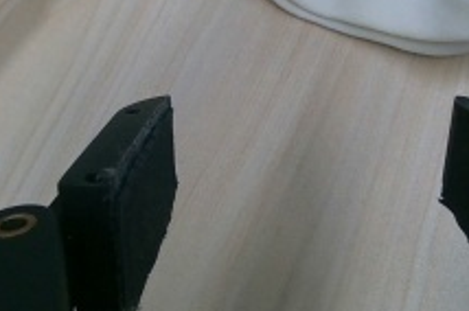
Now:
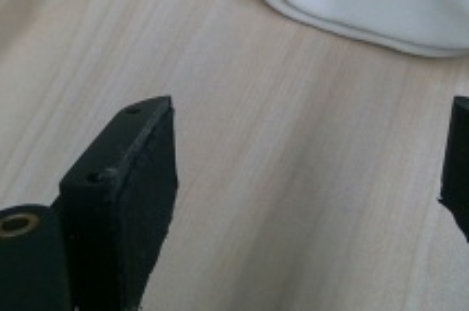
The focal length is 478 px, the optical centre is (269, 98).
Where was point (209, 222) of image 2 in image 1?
[216, 212]
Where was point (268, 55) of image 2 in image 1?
[274, 52]
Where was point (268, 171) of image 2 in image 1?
[274, 164]
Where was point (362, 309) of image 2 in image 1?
[365, 298]
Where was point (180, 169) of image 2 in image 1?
[189, 162]
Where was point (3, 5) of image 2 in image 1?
[17, 2]
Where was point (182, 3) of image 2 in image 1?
[191, 0]
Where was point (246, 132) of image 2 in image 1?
[253, 126]
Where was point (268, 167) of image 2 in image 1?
[274, 160]
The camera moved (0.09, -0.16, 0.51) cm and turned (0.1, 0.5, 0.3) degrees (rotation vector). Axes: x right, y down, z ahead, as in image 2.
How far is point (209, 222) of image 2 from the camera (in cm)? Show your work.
In image 1: (216, 212)
Lens distortion: small
Without the rotation = (216, 212) rotated by (-0.1, -0.5, -0.3) degrees = (212, 213)
Parallax in y = 213 − 222 = -9 px, too small to triangulate
Depth by eye ≈ 16.1 cm
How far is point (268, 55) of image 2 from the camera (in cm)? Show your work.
In image 1: (274, 52)
Lens distortion: small
Without the rotation = (274, 52) rotated by (-0.1, -0.5, -0.3) degrees = (270, 53)
Parallax in x = 270 − 268 = 2 px, too small to triangulate
Depth by eye ≈ 18.6 cm
